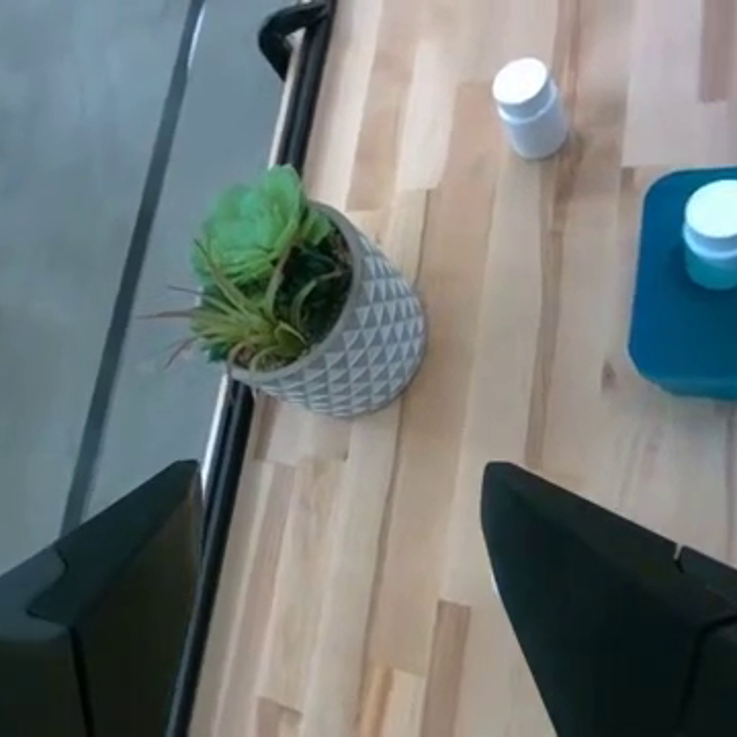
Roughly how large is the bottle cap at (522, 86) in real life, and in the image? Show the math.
True size ≈ 4.1 cm
Edge pixels: (510, 62), (536, 113)
Size in pixels = √((536 − 510)² + (113 − 62)²) = 57 px
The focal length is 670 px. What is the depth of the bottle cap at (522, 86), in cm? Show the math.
Distance from the camera = focal length × true size ÷ size in pixels = 670 × 4.1 ÷ 57 = 48.2 cm
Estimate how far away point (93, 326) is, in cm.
203.7
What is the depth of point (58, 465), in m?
1.944
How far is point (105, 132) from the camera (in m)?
2.293
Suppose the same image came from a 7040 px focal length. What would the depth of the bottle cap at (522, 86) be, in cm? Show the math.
Distance from the camera = focal length × true size ÷ size in pixels = 7040 × 4.1 ÷ 57 = 506.4 cm
